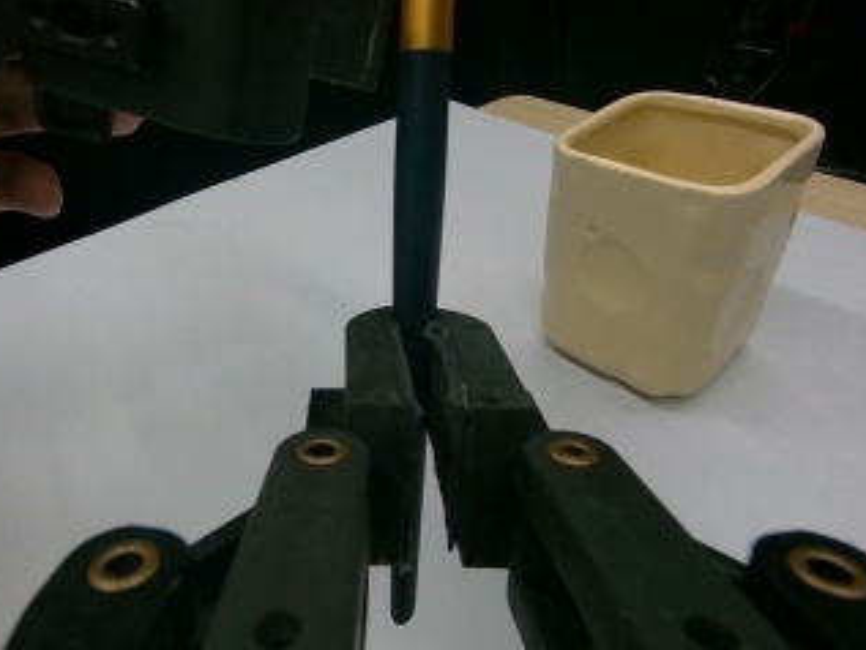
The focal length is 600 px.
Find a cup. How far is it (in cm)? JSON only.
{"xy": [689, 203], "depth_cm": 20.5}
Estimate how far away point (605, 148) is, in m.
0.27
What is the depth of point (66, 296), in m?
0.41
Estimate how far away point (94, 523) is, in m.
0.26
